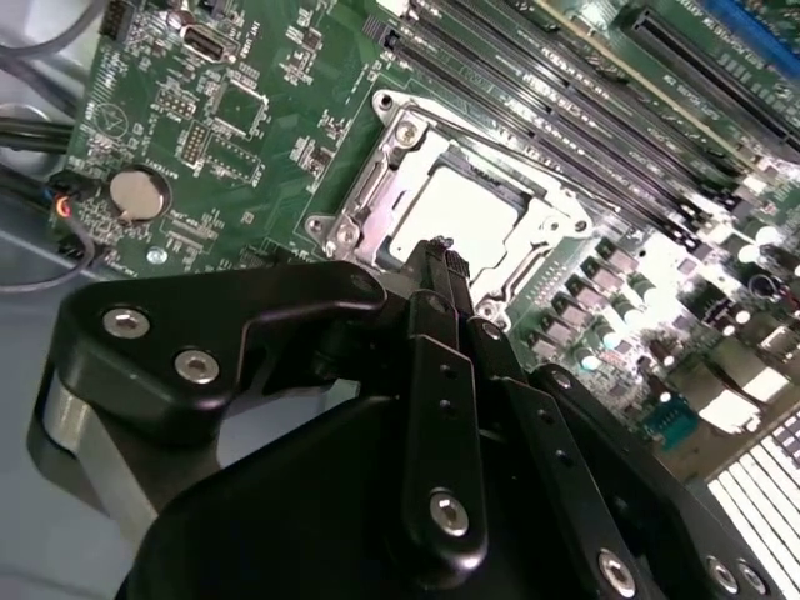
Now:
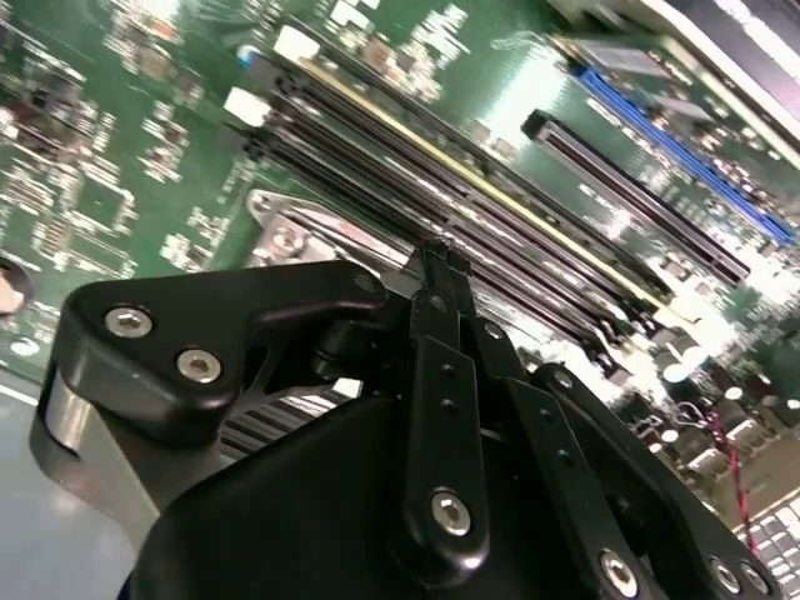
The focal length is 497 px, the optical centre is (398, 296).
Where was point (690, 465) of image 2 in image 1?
[762, 344]
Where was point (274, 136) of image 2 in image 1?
[401, 36]
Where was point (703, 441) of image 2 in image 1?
[772, 323]
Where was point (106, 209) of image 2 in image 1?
[244, 114]
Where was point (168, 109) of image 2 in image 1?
[308, 16]
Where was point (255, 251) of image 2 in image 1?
[379, 147]
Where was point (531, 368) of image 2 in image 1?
[617, 255]
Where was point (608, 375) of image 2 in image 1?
[691, 250]
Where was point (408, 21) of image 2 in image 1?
out of view
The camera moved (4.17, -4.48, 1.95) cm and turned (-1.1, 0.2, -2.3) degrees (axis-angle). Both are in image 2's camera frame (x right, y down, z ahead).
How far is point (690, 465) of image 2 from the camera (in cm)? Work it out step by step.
In image 1: (762, 344)
Lens distortion: small
Without the rotation = (762, 344) rotated by (1.1, -0.2, 2.3) degrees = (757, 349)
Parallax in y = 349 − 465 = -116 px
Pixels from centre = 349 − 296 = 53 px
Depth = (focal length × move down − pixels from centre × move ahead) ÷ parallax = (497 × (-4.48) − 53 × 1.95) ÷ (-116) = (-2226.56 − 103.35) ÷ (-116) = -2329.91 ÷ (-116) = 20.1 cm
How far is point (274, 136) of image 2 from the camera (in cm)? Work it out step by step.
In image 1: (401, 36)
Lens distortion: small
Without the rotation = (401, 36) rotated by (1.1, -0.2, 2.3) degrees = (410, 24)
Parallax in x = 410 − 274 = 136 px
Pixels from centre = 410 − 398 = 12 px
Depth = (focal length × move right − pixels from centre × move ahead) ÷ parallax = (497 × 4.17 − 12 × 1.95) ÷ 136 = (2072.49 − 23.4) ÷ 136 = 2049.09 ÷ 136 = 15.1 cm
